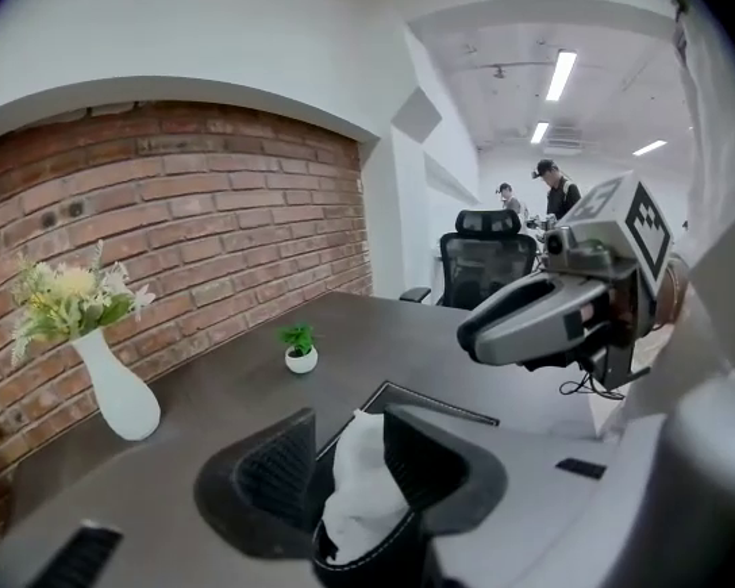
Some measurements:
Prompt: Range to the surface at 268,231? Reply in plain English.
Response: From the viewpoint of this photo, the surface at 268,231 is 59.5 centimetres away.

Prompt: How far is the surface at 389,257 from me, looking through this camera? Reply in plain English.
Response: The photo places the surface at 389,257 at a depth of 103.5 centimetres.

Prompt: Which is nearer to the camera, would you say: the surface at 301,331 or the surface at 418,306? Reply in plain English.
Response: Measured from the camera, the closer of the surface at 301,331 and the surface at 418,306 is the surface at 301,331.

